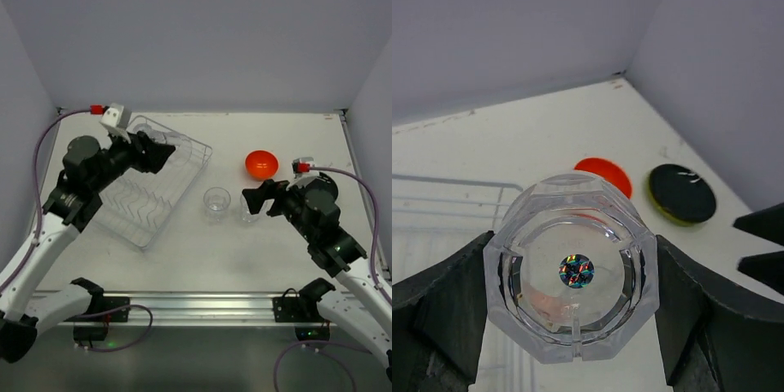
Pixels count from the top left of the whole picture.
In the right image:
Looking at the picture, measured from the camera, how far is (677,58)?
82.6 cm

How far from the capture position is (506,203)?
1.828 ft

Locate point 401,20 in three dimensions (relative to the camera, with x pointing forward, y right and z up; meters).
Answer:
(0.478, -0.266, 0.251)

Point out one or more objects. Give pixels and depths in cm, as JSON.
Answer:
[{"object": "plate", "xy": [682, 192], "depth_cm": 69.0}, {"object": "held tumbler", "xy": [572, 272], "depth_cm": 11.9}]

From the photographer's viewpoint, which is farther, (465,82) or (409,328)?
(465,82)

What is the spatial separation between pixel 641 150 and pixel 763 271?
488 millimetres

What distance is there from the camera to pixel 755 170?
0.77 meters

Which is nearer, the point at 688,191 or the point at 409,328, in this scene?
the point at 409,328

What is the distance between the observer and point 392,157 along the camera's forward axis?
540 mm

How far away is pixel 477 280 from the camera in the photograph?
114mm

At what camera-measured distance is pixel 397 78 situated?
0.54 meters

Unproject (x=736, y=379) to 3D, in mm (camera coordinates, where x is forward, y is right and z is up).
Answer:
(65, 29, -36)

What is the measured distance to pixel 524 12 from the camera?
0.59 m

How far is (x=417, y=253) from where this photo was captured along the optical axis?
46.6 cm

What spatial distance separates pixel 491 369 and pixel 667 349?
1.229 ft

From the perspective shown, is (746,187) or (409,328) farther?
(746,187)

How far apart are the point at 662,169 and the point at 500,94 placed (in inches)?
14.77

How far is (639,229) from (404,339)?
79 mm
